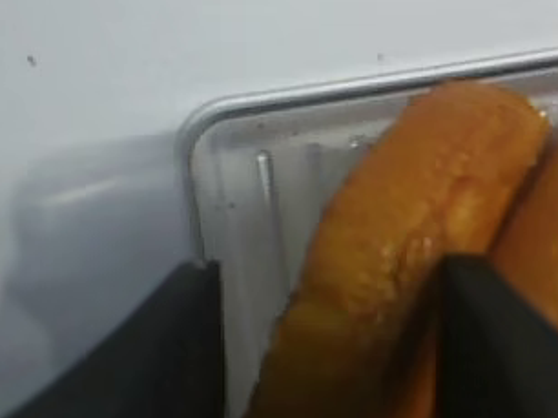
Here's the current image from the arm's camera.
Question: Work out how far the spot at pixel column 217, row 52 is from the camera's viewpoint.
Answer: 19.2 centimeters

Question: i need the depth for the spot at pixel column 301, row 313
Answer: 11.7 centimeters

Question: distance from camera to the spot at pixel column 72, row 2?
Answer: 18.8 centimeters

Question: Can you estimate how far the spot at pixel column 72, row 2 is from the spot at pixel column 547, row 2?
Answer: 10.4 centimeters

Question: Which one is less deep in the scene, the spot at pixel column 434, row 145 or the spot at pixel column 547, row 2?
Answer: The spot at pixel column 434, row 145

